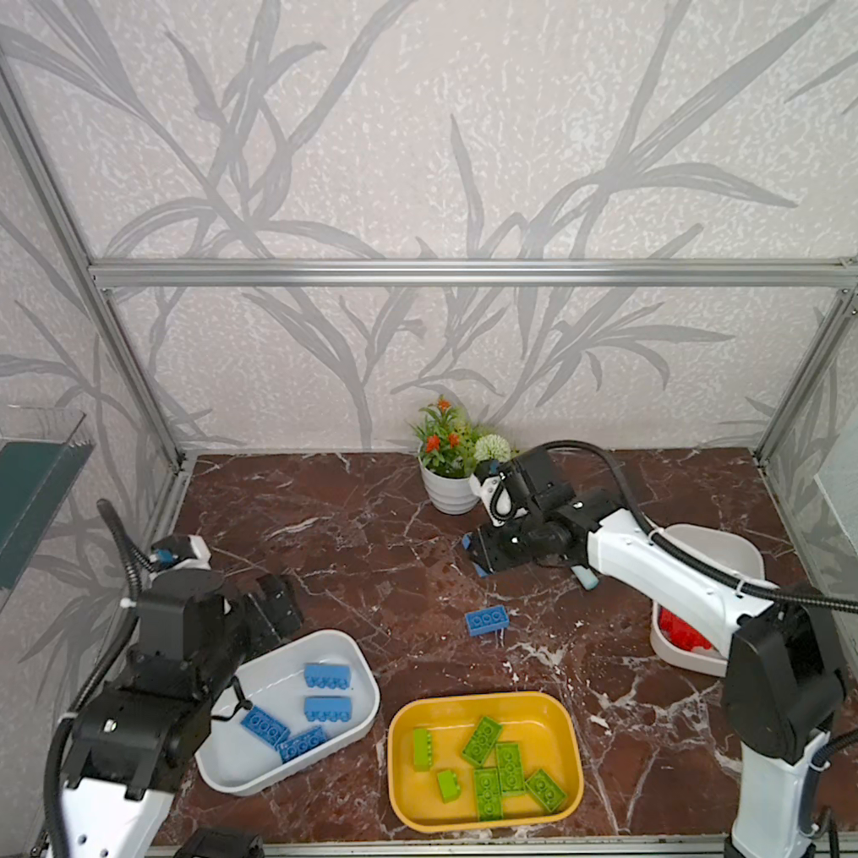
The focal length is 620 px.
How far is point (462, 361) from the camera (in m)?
1.116
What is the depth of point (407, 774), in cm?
84.1
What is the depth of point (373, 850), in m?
0.801
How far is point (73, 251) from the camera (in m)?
0.908
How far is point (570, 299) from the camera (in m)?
1.023
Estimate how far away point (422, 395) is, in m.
1.164
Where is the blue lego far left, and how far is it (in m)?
(288, 744), 0.857 m
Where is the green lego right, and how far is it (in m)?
(479, 746), 0.845 m
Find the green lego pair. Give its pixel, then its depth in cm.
(507, 777), 82.1 cm
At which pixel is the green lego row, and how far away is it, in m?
(449, 788), 0.806 m
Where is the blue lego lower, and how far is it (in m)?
(319, 706), 0.916 m
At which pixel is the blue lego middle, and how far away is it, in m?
(319, 674), 0.907 m
